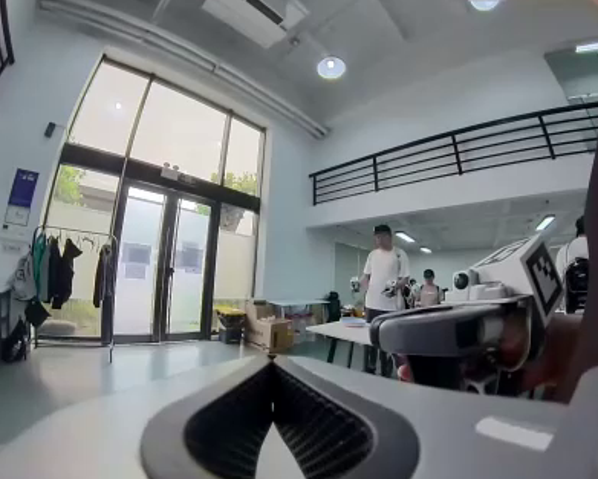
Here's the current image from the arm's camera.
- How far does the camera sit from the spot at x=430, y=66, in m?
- about 3.63 meters
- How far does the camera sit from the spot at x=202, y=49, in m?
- about 2.91 meters
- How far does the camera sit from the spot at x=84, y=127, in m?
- about 2.21 meters
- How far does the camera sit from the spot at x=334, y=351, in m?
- about 1.83 meters
